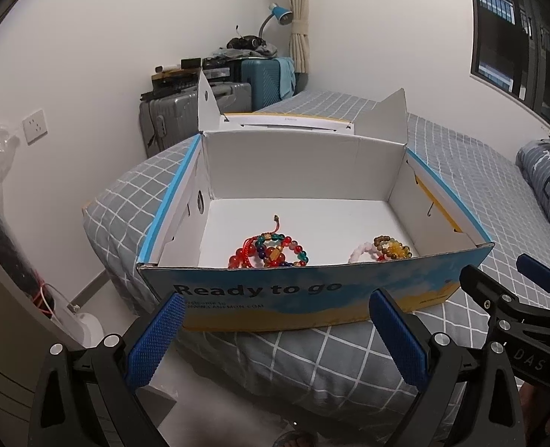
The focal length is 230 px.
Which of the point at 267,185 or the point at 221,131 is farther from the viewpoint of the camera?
the point at 267,185

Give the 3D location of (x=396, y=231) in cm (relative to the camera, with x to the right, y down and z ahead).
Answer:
(19.8, 1.2, 34.0)

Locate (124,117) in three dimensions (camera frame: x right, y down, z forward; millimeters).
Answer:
(-590, -421, 690)

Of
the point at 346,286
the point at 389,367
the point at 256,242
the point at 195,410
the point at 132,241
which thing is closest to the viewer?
the point at 346,286

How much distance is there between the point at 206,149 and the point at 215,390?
0.726m

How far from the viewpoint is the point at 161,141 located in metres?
0.730

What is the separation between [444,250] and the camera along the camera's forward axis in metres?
0.248

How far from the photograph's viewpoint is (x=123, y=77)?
0.603 meters

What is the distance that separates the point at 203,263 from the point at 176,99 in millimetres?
621

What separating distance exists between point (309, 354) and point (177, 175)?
228 millimetres

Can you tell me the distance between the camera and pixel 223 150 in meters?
0.321

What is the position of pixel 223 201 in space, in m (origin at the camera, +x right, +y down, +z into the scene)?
(-0.085, -0.037, 0.374)

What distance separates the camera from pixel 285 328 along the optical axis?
0.717 ft

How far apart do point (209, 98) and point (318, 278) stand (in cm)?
37.6

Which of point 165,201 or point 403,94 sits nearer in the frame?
point 165,201

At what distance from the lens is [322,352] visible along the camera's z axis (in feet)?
0.695

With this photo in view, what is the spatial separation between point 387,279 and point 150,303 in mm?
337

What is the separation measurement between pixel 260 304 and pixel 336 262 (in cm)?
15.0

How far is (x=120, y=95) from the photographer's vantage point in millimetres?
632

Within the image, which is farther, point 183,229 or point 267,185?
point 267,185

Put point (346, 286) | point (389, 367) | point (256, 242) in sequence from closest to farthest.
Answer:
point (346, 286), point (389, 367), point (256, 242)

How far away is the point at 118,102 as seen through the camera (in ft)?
2.096

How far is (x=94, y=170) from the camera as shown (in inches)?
26.17
